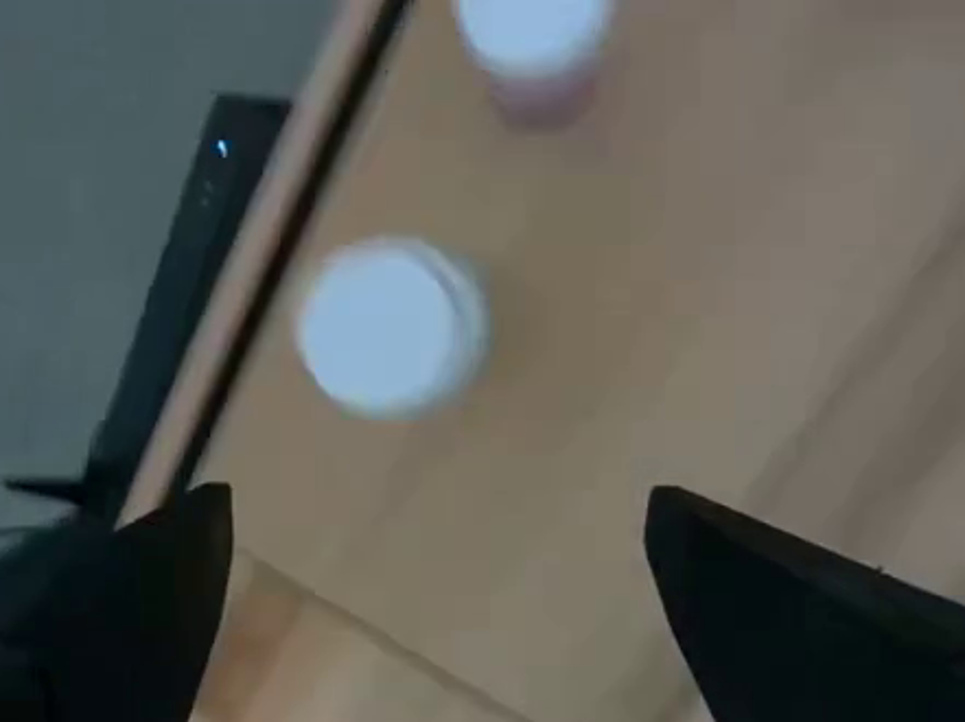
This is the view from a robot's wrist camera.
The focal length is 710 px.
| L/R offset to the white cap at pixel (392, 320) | Left 0.4 inches. |
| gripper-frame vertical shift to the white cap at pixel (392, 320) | Up 0.5 inches. |
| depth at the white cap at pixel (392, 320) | 7.2 inches. |
